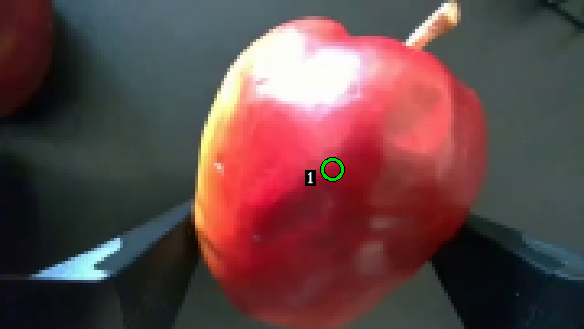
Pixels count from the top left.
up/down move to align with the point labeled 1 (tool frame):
up by 1.3 inches
